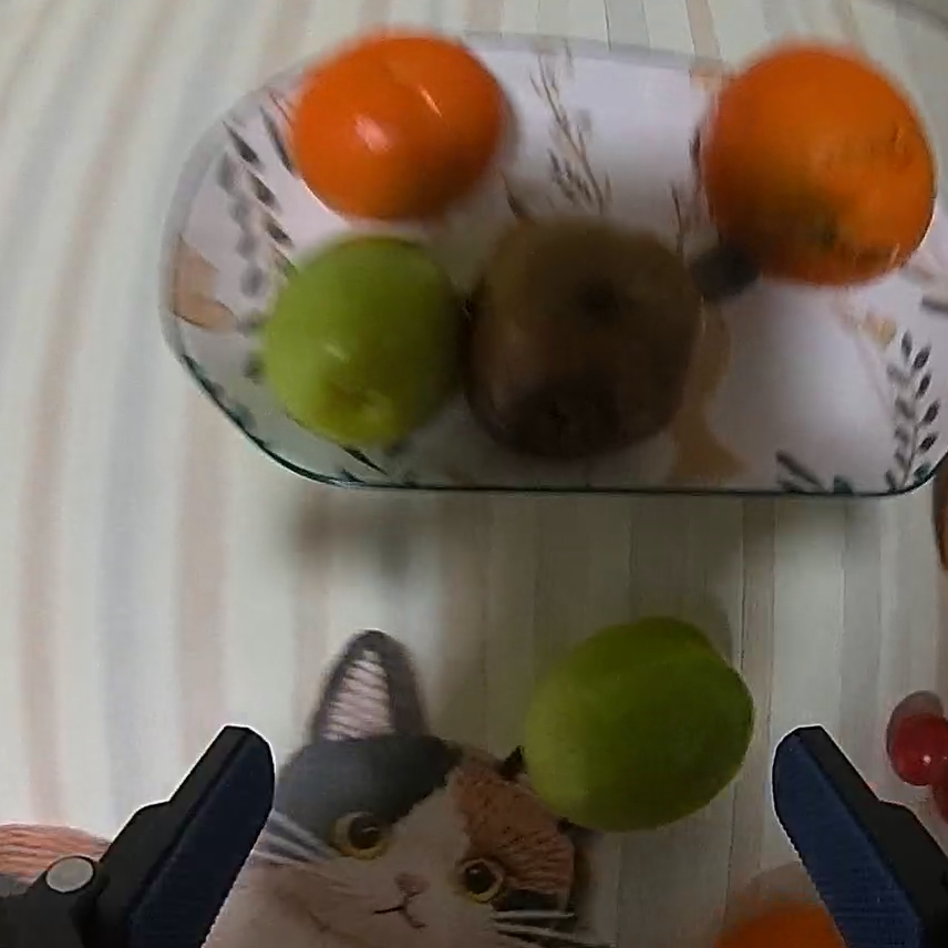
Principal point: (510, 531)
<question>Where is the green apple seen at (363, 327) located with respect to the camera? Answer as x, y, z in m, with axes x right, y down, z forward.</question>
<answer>-0.034, -0.047, 0.142</answer>
